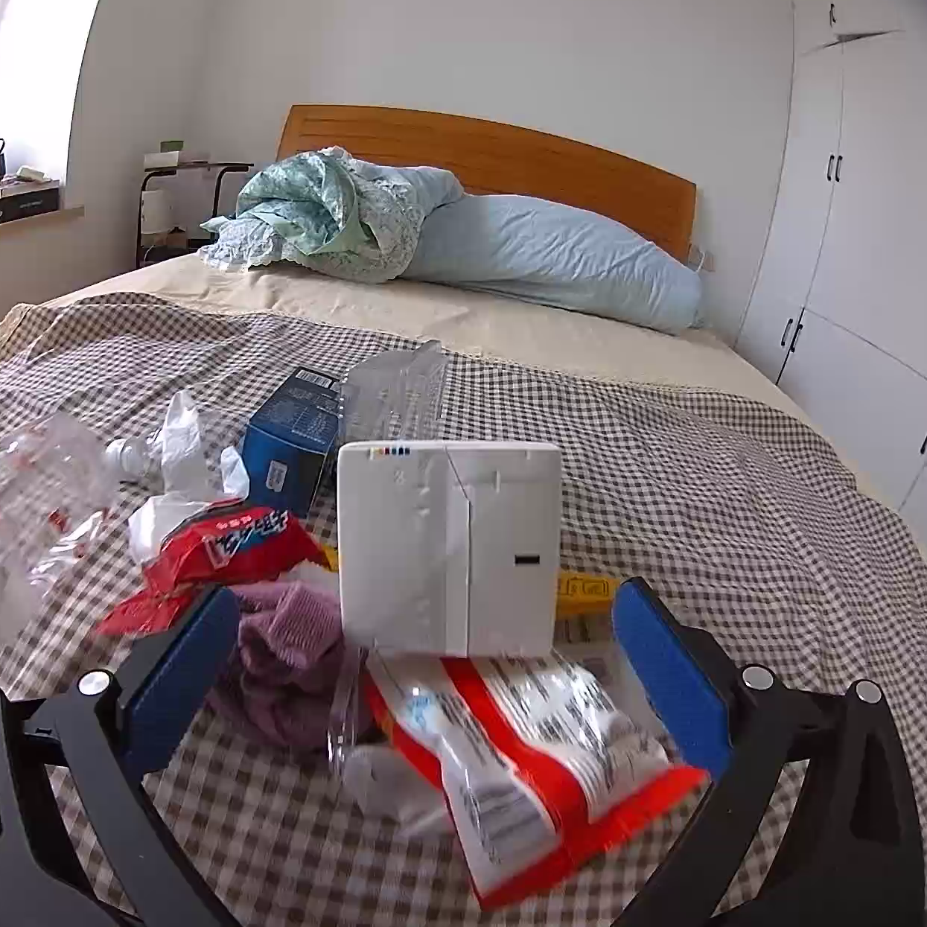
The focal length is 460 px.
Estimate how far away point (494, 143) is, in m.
1.479
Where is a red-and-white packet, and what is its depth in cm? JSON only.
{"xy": [547, 777], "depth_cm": 10.0}
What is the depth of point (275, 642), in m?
0.153
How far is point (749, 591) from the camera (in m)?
0.312
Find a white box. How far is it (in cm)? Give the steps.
Location: (448, 532)
Opposite edges: (338, 548), (558, 548)
Apparent size = 558 - 338 = 220 px
Physical size: about 7.1 cm
Depth = focal length * physical size / apparent size = 460 * 7.1 / 220 = 14.8 cm
